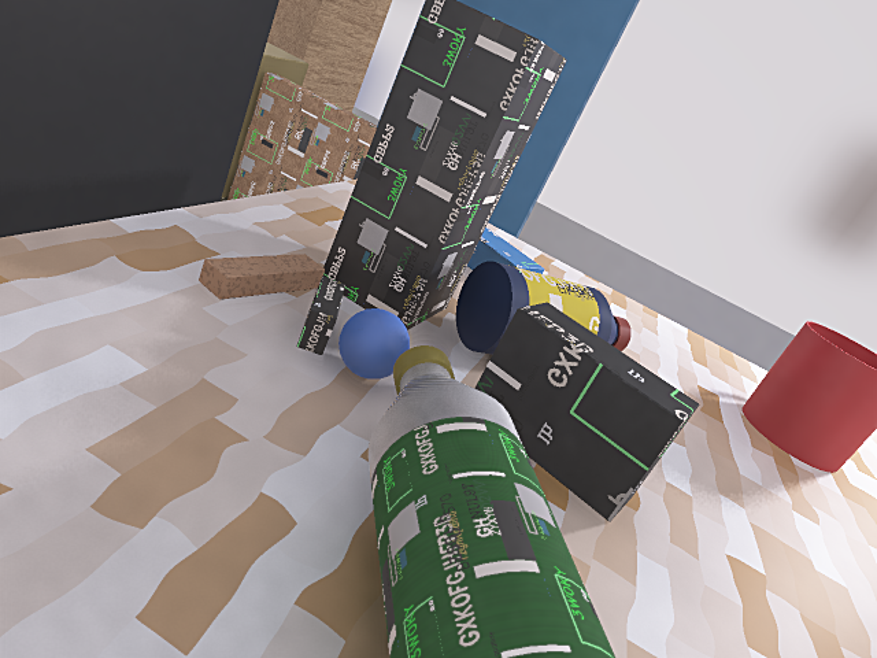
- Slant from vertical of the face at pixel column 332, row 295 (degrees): 90 deg
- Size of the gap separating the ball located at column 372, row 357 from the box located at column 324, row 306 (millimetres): 5 mm
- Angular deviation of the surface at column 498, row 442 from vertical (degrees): 86 deg
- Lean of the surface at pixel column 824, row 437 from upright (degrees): 1 deg
